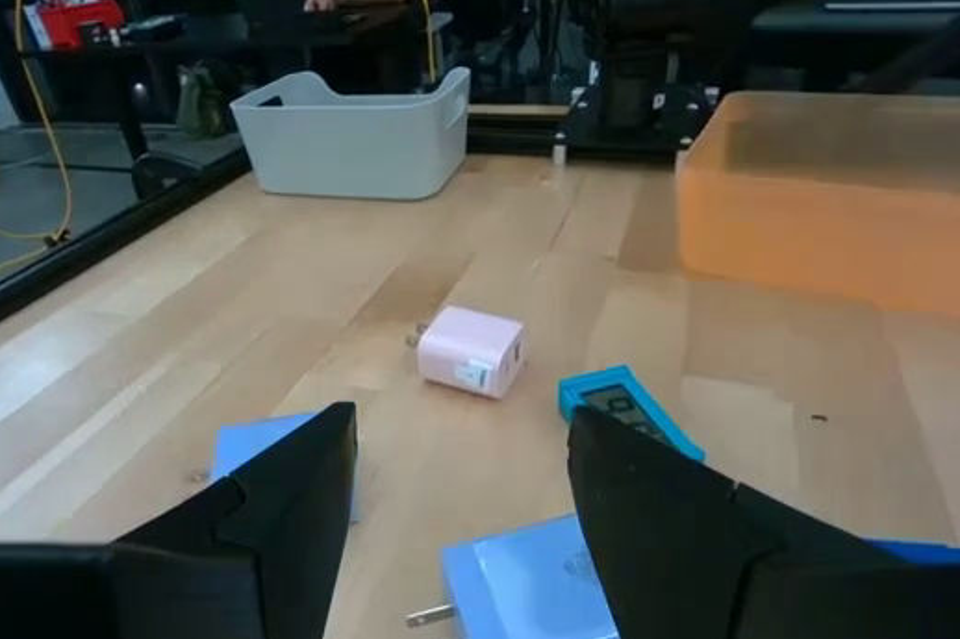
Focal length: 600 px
**In a horizontally flipped copy of this photo, which side of the light blue block near <247, 438> would the pink adapter be on: left or right?**
Left.

**If the pink adapter got shoved away from the light blue block near <247, 438>, would it move to the right from the camera's view?**
Yes.

